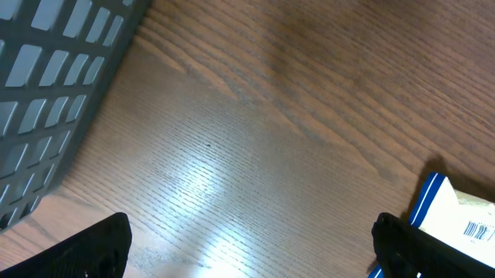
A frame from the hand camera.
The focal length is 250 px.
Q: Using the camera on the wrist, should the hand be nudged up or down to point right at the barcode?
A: Shift down.
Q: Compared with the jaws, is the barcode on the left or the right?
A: The barcode? right.
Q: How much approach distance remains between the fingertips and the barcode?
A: I'd say 4.7 inches.
